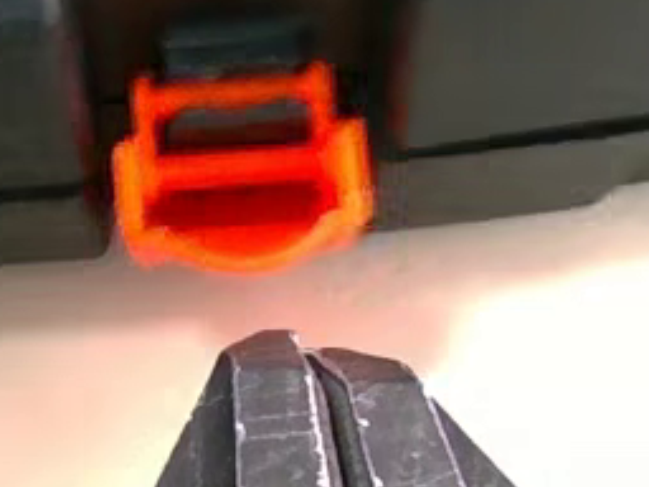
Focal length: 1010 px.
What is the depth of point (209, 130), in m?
0.114
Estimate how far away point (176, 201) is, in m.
0.119
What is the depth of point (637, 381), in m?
0.143
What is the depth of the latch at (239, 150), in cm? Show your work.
Physical size ≈ 2.1 cm
Opposite edges: (232, 80), (251, 270)
Size in pixels = √((251 - 232)² + (270 - 80)²) = 191 px
Depth = focal length · physical size / size in pixels = 1010 · 2.1 / 191 = 11.1 cm
